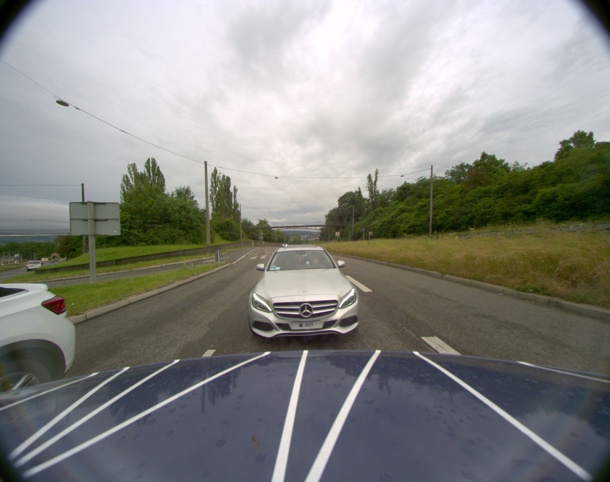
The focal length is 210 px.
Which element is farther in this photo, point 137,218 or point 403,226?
point 403,226

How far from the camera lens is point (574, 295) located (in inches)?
187

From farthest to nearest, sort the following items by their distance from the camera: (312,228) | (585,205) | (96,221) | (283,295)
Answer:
1. (312,228)
2. (585,205)
3. (96,221)
4. (283,295)

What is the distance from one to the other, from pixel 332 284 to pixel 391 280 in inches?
211

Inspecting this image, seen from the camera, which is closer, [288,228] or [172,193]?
[172,193]

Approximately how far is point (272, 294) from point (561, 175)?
111ft

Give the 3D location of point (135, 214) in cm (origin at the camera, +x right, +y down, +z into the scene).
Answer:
(-2151, -357, 2697)

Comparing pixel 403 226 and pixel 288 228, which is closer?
pixel 403 226

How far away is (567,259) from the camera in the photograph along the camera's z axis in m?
5.36

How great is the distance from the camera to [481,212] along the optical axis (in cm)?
2606

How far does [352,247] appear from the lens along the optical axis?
22342 millimetres

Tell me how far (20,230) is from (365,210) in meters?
92.0

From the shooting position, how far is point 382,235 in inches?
1993

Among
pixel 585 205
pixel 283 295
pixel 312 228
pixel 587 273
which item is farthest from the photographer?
pixel 312 228

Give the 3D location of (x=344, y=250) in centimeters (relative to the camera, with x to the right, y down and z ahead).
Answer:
(383, 73, 2126)

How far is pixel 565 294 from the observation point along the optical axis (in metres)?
4.77

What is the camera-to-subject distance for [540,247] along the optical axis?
22.0 feet

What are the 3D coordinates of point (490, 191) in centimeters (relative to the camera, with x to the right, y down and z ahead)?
(2445, -685, 2850)

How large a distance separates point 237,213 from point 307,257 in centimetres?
7270

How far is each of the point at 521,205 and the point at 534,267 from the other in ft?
80.7

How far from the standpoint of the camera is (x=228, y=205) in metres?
79.7

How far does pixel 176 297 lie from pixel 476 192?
120ft

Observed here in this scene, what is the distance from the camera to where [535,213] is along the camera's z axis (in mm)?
21629
